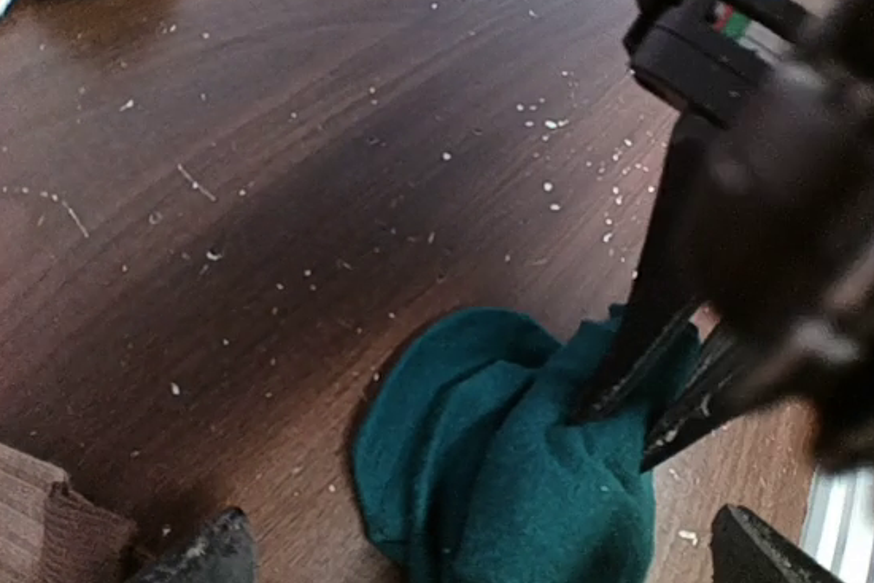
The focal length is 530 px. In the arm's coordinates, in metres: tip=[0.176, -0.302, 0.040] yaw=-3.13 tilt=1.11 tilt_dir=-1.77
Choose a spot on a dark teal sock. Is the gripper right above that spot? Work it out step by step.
Dark teal sock: pixel (514, 513)
Where the gripper would land: (485, 544)
Offset right in the picture ≈ 0.005 m
Offset up in the picture ≈ 0.006 m
Picture right, in the arm's axes = (cos(yaw), sin(yaw)) = (cos(-3.13), sin(-3.13)) = (-1.000, -0.012)
Picture up, in the arm's axes = (-sin(yaw), cos(yaw)) = (0.012, -1.000)
Move = offset right × picture right + offset up × picture up = 0.005 × (-1.000, -0.012) + 0.006 × (0.012, -1.000) = (-0.005, -0.006) m
New position = tip + move = (0.176, -0.302) + (-0.005, -0.006) = (0.171, -0.308) m
Distance to move = √((-0.005)² + (-0.006)²) = 0.008 m
Lined up (within 0.02 m)? 0.008 < 0.02, so yes
